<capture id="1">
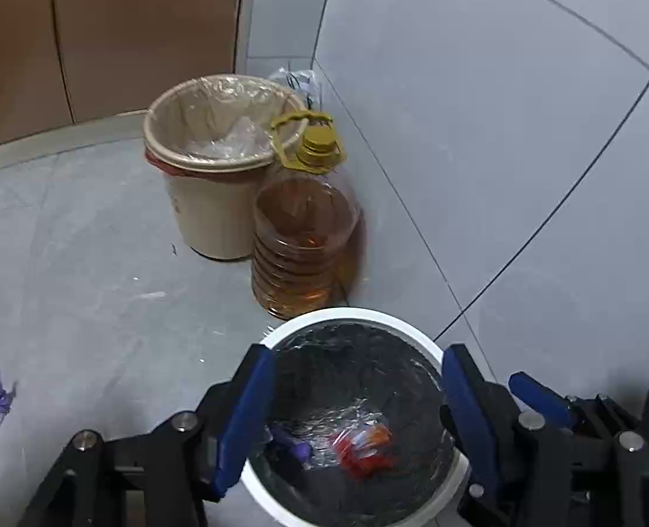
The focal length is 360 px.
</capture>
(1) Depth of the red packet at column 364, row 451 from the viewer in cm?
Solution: 46.4
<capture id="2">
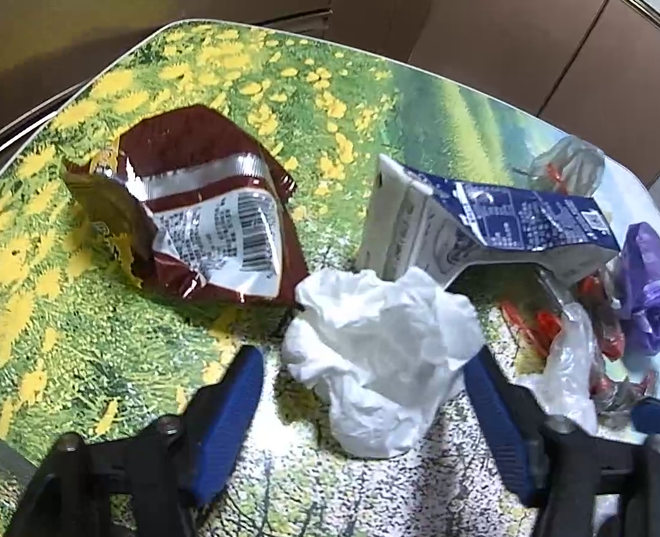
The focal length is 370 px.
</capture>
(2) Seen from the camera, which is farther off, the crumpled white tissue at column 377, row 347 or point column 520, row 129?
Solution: point column 520, row 129
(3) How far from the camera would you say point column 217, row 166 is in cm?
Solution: 13.9
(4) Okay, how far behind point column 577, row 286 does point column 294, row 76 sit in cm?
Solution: 8.7
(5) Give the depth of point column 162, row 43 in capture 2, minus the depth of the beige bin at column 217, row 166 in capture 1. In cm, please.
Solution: -21.4
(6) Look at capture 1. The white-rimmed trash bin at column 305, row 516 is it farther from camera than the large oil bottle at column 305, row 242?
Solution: no
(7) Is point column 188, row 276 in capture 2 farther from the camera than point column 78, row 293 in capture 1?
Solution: no
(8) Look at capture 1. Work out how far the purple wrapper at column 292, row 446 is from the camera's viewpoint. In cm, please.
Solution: 46.4
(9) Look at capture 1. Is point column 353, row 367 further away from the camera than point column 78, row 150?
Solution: no
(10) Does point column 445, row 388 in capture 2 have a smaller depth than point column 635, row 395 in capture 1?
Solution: yes
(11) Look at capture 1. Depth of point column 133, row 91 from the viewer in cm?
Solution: 74.5
